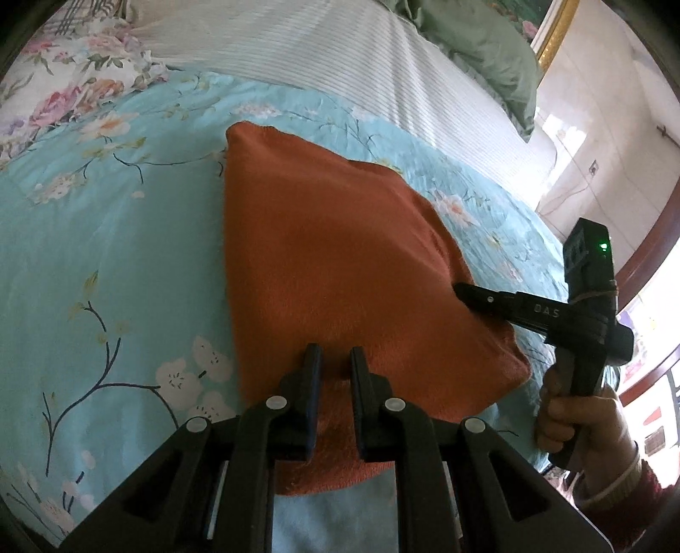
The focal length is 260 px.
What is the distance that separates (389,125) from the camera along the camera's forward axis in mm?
526

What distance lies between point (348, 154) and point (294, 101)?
0.174 m

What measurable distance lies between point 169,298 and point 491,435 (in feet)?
0.552

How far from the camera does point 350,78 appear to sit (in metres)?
0.443

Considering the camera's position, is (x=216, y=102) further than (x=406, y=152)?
No

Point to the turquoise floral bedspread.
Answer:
(106,238)

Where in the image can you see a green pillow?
(488, 47)

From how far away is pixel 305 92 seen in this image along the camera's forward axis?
0.438m

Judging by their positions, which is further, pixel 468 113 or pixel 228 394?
pixel 468 113

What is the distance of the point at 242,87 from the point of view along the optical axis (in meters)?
0.374

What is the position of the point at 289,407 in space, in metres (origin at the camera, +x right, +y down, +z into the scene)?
(-0.014, 0.038, 0.074)

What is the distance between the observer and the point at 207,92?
0.324 metres

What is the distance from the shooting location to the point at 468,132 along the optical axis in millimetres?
577

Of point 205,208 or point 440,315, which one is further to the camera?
point 205,208

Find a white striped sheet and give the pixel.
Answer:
[340,55]

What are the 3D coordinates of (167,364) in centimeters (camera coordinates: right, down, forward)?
(-8.7, 4.1, 11.1)

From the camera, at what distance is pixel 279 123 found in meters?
0.347

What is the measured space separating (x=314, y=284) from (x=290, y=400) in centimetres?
7.2

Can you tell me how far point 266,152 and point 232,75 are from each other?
0.393 m

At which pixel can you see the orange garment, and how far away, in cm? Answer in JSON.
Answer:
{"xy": [340, 272], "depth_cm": 15.4}

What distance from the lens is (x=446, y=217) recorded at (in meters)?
0.397
